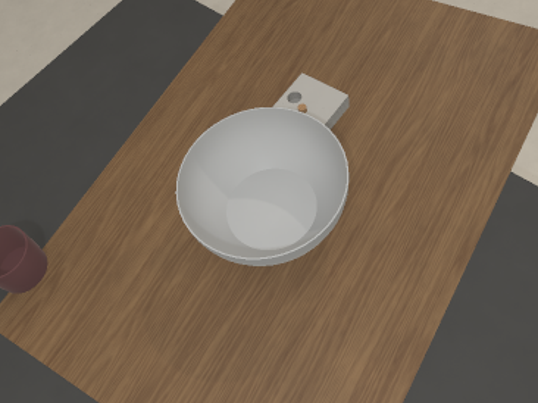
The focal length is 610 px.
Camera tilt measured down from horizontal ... 60°
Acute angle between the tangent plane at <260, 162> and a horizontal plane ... 40°
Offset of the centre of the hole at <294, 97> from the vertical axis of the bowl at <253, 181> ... 14.7 centimeters
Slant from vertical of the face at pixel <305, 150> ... 38°
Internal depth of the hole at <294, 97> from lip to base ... 1.4 centimeters
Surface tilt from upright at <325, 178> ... 42°
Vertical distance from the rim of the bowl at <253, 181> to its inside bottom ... 6.9 centimeters
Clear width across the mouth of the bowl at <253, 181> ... 18.0 centimeters
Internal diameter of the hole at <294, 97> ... 1.8 centimeters
